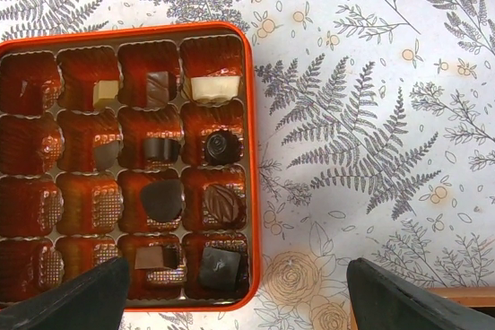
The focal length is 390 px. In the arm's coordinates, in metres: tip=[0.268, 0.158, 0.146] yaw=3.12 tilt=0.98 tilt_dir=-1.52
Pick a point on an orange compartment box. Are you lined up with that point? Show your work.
Orange compartment box: pixel (78, 103)
Going straight down, the gripper lands at: (253, 264)
Offset right in the image: about -0.131 m
Offset up in the image: about 0.117 m
Image right, in the arm's axes = (cos(yaw), sin(yaw)) = (cos(3.12), sin(3.12)) = (-1.000, 0.022)
Image up, in the arm's axes = (-sin(yaw), cos(yaw)) = (-0.022, -1.000)
Move = offset right * image right + offset up * image up = -0.131 * (-1.000, 0.022) + 0.117 * (-0.022, -1.000) = (0.128, -0.120) m
Goal = tip + move = (0.268, 0.158) + (0.128, -0.120) = (0.396, 0.038) m
Distance to move = sqrt(0.128^2 + (-0.120)^2) = 0.175 m
Lined up (within 0.02 m)? 0.175 >= 0.02, so no
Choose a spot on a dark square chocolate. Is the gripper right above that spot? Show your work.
Dark square chocolate: pixel (221, 260)
Going straight down, the gripper lands at: (253, 264)
Offset right in the image: about -0.025 m
Offset up in the image: about 0.002 m
Image right, in the arm's axes = (cos(yaw), sin(yaw)) = (cos(3.12), sin(3.12)) = (-1.000, 0.022)
Image up, in the arm's axes = (-sin(yaw), cos(yaw)) = (-0.022, -1.000)
Move = offset right * image right + offset up * image up = -0.025 * (-1.000, 0.022) + 0.002 * (-0.022, -1.000) = (0.025, -0.003) m
Goal = tip + move = (0.268, 0.158) + (0.025, -0.003) = (0.293, 0.155) m
Distance to move = sqrt(0.025^2 + (-0.003)^2) = 0.025 m
Lined up (within 0.02 m)? 0.025 >= 0.02, so no
